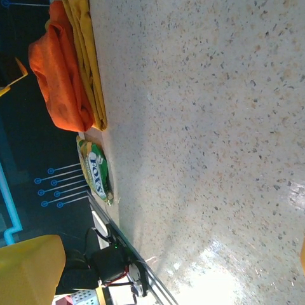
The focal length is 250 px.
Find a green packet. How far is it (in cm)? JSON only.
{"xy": [94, 171], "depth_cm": 51.4}
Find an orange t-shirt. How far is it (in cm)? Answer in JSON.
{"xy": [59, 70], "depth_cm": 36.7}
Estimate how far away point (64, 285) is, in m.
0.441
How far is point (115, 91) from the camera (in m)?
0.353
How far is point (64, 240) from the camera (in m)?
0.779
